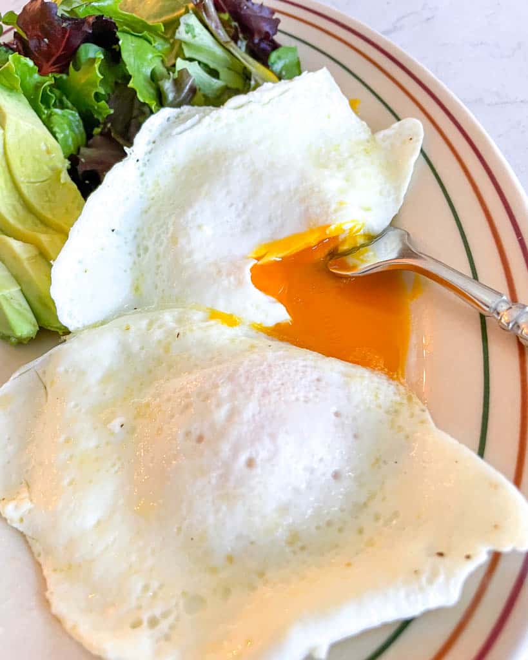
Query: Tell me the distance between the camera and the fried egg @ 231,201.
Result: 237mm
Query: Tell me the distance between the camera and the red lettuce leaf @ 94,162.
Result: 259mm
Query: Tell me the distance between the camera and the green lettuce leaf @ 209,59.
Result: 270mm
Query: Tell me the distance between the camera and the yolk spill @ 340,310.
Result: 232mm
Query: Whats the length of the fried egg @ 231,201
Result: 115mm
